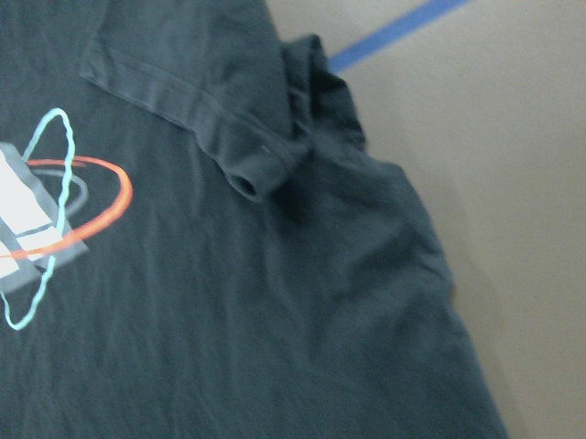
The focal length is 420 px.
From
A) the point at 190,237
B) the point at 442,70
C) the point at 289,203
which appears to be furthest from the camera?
the point at 190,237

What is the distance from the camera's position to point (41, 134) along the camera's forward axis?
0.995ft

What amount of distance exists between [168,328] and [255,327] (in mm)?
60

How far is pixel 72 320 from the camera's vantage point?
11.28 inches

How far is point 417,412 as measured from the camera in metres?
0.20

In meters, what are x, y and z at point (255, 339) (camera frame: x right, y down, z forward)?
(-0.021, 0.066, 0.229)

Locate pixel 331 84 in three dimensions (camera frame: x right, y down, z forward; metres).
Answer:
(0.019, -0.066, 0.208)

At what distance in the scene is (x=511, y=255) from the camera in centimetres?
18.3

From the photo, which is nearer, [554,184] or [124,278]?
[554,184]

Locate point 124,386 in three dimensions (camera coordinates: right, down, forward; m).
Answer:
(-0.107, 0.106, 0.265)

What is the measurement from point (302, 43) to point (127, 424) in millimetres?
244

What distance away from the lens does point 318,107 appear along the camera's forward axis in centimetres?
21.0

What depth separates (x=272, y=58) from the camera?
0.20m

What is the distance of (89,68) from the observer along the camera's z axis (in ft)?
0.91

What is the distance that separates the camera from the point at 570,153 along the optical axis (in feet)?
0.57

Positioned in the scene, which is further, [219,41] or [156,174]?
[156,174]

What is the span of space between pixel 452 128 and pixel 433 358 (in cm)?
10.6

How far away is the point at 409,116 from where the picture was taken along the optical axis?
20.1cm

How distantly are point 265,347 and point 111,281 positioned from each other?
117 mm

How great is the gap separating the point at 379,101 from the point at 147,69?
5.59 inches

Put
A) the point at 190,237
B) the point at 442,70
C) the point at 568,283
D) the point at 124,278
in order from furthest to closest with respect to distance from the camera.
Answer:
the point at 124,278 > the point at 190,237 > the point at 442,70 > the point at 568,283

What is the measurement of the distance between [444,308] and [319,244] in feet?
0.22

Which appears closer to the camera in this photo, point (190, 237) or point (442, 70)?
point (442, 70)
